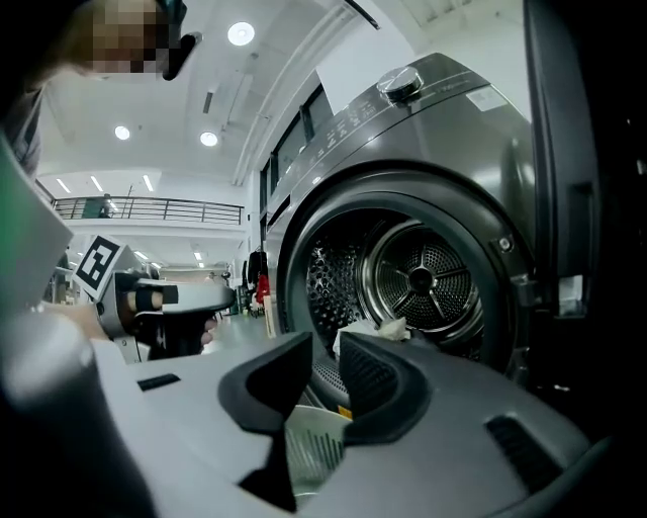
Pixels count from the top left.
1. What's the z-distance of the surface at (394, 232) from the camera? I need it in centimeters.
About 61.7 centimetres.
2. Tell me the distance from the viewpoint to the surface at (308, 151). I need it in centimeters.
About 28.4 centimetres.
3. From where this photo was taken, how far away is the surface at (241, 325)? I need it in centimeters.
About 233.9 centimetres.
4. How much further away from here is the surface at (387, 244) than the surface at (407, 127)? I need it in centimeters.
About 51.8 centimetres.
